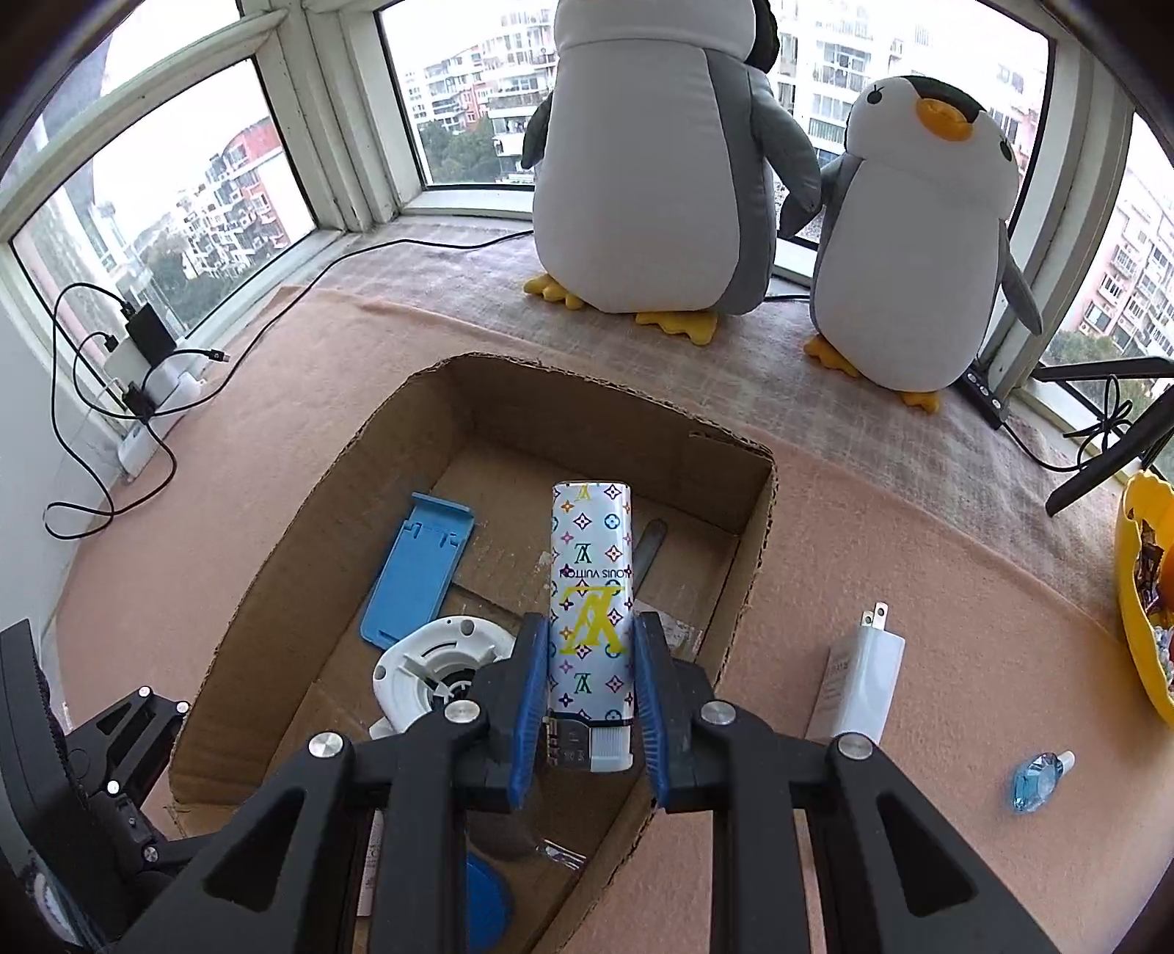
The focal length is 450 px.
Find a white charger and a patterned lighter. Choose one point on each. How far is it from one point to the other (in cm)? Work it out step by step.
White charger: at (853, 700), depth: about 13.7 cm
Patterned lighter: at (593, 690), depth: about 10.3 cm
Offset in the image plane: about 10.1 cm
Depth offset = 13.7 - 10.3 = 3.4 cm
Distance = sqrt(offset in the image plane^2 + depth offset^2) = sqrt(10.1^2 + 3.4^2) = 10.7 cm
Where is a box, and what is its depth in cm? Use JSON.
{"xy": [483, 432], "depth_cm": 24.3}
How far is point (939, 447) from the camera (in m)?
0.228
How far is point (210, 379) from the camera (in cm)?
34.5
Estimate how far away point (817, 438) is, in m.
0.238
